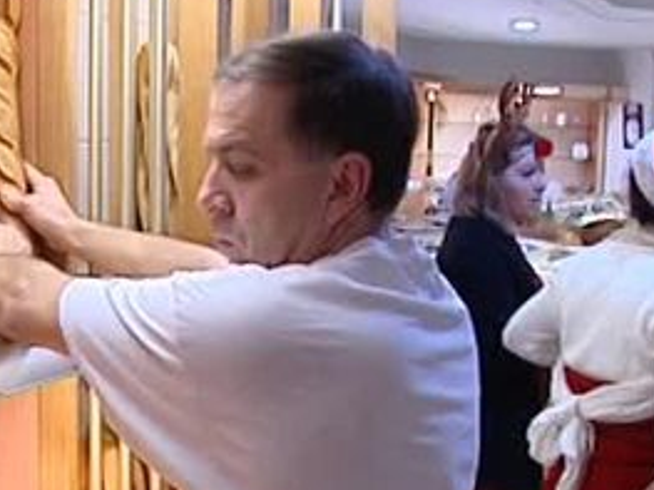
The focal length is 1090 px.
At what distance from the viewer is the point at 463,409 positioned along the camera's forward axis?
0.98 metres

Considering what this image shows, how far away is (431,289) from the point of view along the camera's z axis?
0.97 metres

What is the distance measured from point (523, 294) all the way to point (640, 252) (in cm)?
61

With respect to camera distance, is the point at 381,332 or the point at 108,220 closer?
the point at 381,332

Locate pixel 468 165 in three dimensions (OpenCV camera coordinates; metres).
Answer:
(0.27, -0.15, 2.12)

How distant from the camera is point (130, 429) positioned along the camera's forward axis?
900 millimetres

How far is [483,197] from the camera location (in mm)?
2212

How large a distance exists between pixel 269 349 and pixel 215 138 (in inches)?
6.8

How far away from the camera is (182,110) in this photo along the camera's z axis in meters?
1.10

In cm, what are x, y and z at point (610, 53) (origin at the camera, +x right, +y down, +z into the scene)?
(16, -11, 65)

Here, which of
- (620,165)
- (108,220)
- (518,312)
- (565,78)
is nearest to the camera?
(565,78)

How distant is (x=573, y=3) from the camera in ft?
1.96

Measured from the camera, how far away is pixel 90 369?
89 centimetres

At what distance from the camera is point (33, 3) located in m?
1.23

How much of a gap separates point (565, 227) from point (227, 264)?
48.2 inches

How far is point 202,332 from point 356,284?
13 centimetres

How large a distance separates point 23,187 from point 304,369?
1.47 feet

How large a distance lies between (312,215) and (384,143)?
3.4 inches

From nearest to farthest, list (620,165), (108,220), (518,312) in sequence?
(620,165), (108,220), (518,312)

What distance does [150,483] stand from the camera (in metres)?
1.47

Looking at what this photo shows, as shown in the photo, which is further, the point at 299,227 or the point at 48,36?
the point at 48,36

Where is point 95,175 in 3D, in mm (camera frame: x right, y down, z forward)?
(-257, -77, 1201)
